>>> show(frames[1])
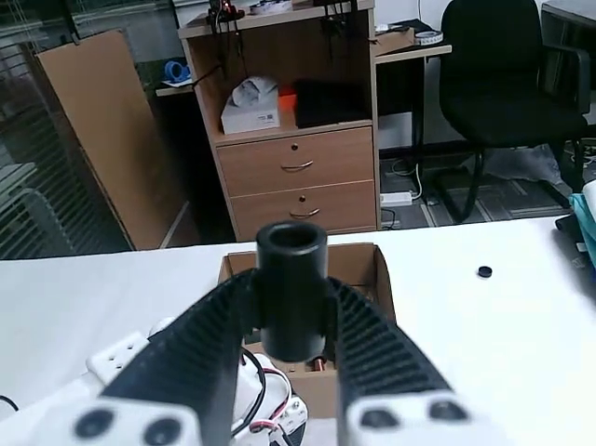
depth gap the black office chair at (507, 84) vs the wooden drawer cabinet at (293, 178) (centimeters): 75.3
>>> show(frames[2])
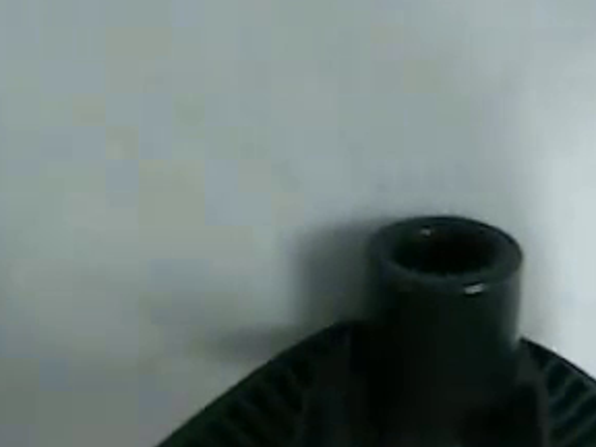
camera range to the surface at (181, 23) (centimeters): 12.7
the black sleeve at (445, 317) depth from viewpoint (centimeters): 12.1
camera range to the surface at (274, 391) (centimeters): 11.8
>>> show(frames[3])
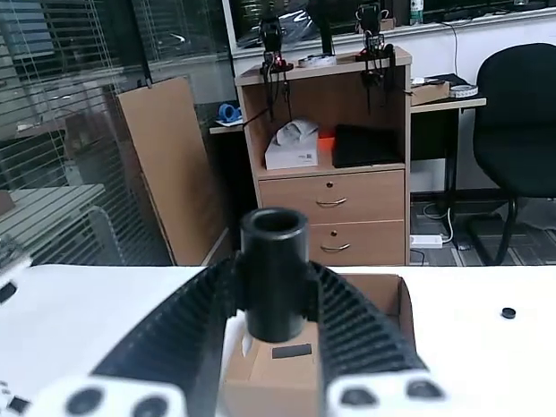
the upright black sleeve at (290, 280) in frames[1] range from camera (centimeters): 12.5
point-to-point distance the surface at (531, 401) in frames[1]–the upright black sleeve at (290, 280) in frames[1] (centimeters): 37.4
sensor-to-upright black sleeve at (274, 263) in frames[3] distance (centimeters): 12.5
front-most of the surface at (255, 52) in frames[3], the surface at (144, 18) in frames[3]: surface at (144, 18) in frames[3]
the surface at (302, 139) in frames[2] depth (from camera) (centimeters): 13.2
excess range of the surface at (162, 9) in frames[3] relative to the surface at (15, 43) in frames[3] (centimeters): 74.2
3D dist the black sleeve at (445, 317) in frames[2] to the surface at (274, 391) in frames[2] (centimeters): 2.4
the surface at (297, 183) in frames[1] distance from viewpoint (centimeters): 149.2
